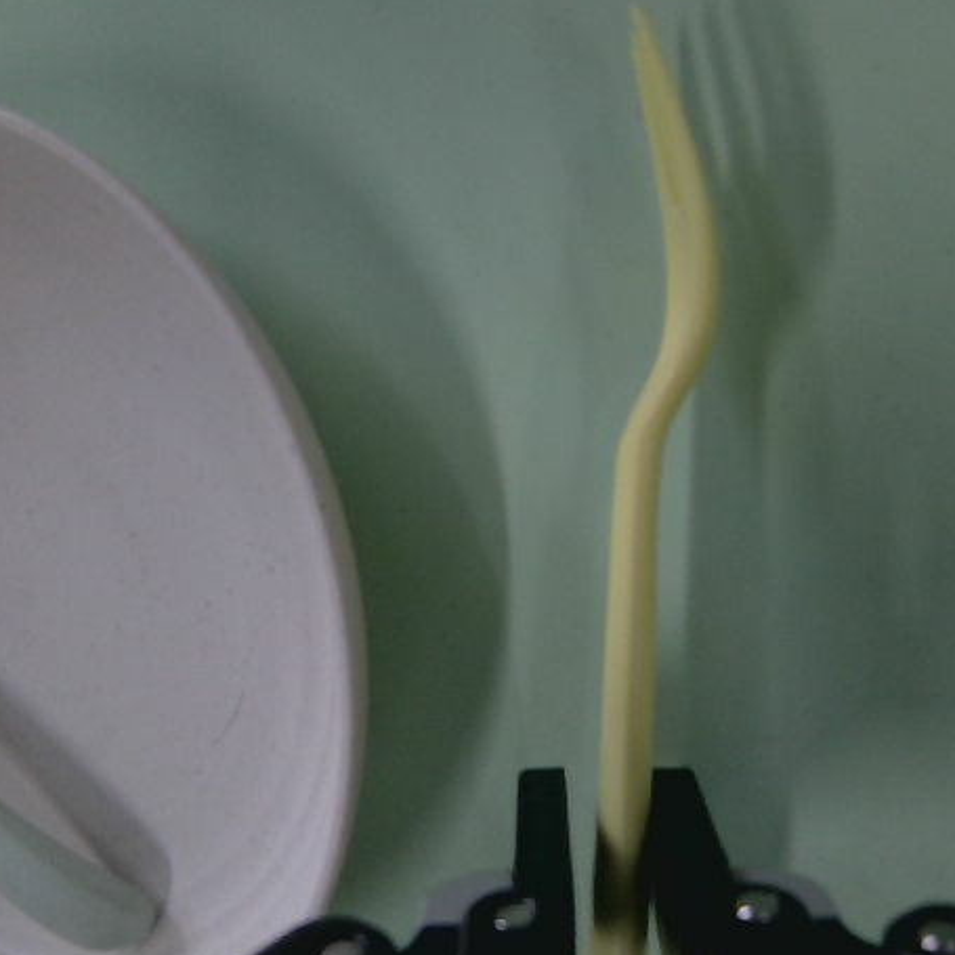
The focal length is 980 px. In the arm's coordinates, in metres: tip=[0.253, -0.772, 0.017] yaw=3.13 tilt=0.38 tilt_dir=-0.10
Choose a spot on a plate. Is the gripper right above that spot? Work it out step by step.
Plate: at (99, 529)
Going straight down, the gripper lands at: (603, 832)
Error right in the picture ~ -0.109 m
Error up in the picture ~ 0.047 m
Picture right, in the arm's axes = (cos(yaw), sin(yaw)) = (cos(3.13), sin(3.13)) = (-1.000, 0.012)
Picture up, in the arm's axes = (-sin(yaw), cos(yaw)) = (-0.012, -1.000)
Move = error right * picture right + error up * picture up = -0.109 * (-1.000, 0.012) + 0.047 * (-0.012, -1.000) = (0.108, -0.048) m
New position = tip + move = (0.253, -0.772) + (0.108, -0.048) = (0.361, -0.820) m
Distance to move = sqrt(0.108**2 + (-0.048)**2) = 0.118 m
Lined up (within 0.02 m)? 0.118 >= 0.02, so no
